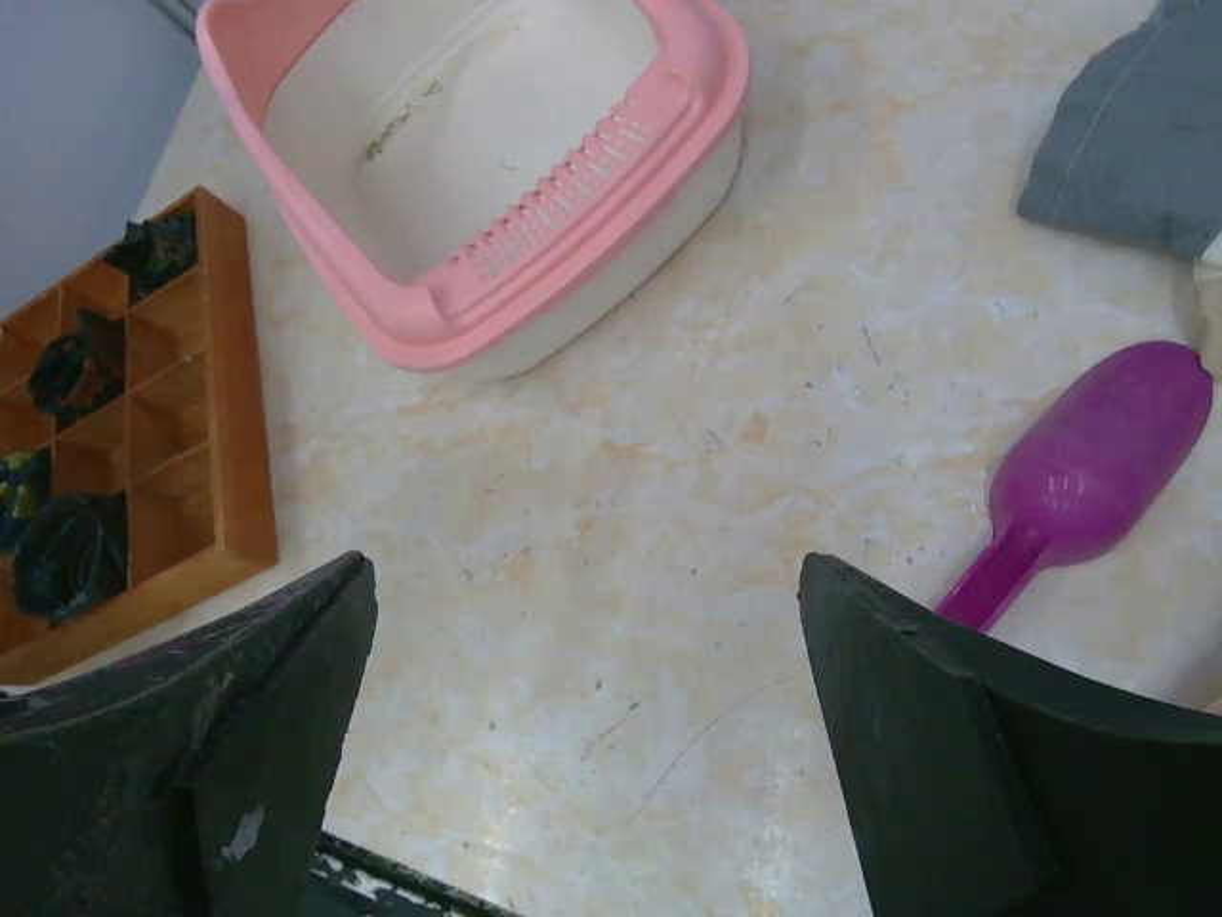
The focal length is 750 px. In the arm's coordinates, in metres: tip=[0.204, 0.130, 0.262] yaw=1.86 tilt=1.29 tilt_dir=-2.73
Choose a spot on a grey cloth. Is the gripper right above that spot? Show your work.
Grey cloth: pixel (1127, 170)
Where the gripper would land: (802, 687)
Offset right in the image ≈ 0.177 m
Offset up in the image ≈ 0.216 m
Image right, in the arm's axes = (cos(yaw), sin(yaw)) = (cos(1.86), sin(1.86)) = (-0.285, 0.958)
Image up, in the arm's axes = (-sin(yaw), cos(yaw)) = (-0.958, -0.285)
Move = offset right × image right + offset up × image up = 0.177 × (-0.285, 0.958) + 0.216 × (-0.958, -0.285) = (-0.257, 0.108) m
Target = tip + move = (0.204, 0.130) + (-0.257, 0.108) = (-0.053, 0.238) m
Distance to move = √((-0.257)² + 0.108²) = 0.279 m
Lined up (within 0.02 m)? 0.279 ≥ 0.02, so no
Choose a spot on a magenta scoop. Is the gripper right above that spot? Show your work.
Magenta scoop: pixel (1089, 469)
Where the gripper would land: (802, 687)
Offset right in the image ≈ 0.134 m
Offset up in the image ≈ 0.079 m
Image right, in the arm's axes = (cos(yaw), sin(yaw)) = (cos(1.86), sin(1.86)) = (-0.285, 0.958)
Image up, in the arm's axes = (-sin(yaw), cos(yaw)) = (-0.958, -0.285)
Move = offset right × image right + offset up × image up = 0.134 × (-0.285, 0.958) + 0.079 × (-0.958, -0.285) = (-0.114, 0.106) m
Target = tip + move = (0.204, 0.130) + (-0.114, 0.106) = (0.090, 0.236) m
Distance to move = √((-0.114)² + 0.106²) = 0.156 m
Lined up (within 0.02 m)? 0.156 ≥ 0.02, so no
